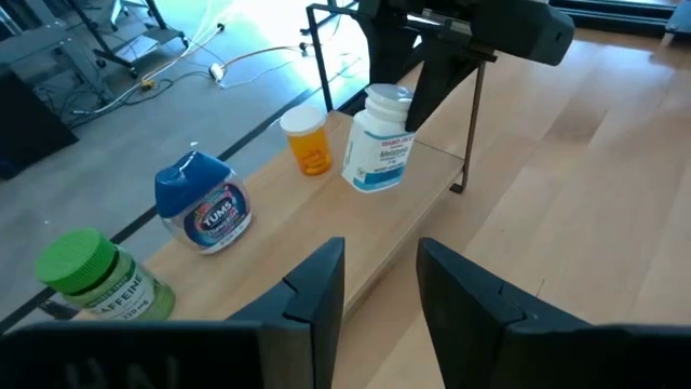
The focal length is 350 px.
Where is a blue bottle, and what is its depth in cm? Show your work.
Location: (203, 205)
Endpoints: (166, 226), (239, 179)
Apparent size = √((239 - 166)² + (226 - 179)²) = 87 px
Physical size ≈ 6.6 cm
Depth = focal length × physical size / apparent size = 350 × 6.6 / 87 = 26.6 cm
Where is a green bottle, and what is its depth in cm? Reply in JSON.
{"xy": [92, 276], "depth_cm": 22.2}
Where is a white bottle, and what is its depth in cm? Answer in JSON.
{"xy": [378, 141], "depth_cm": 27.5}
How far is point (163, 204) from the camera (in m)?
0.259
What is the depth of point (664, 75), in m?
0.489
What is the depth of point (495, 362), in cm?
6.2
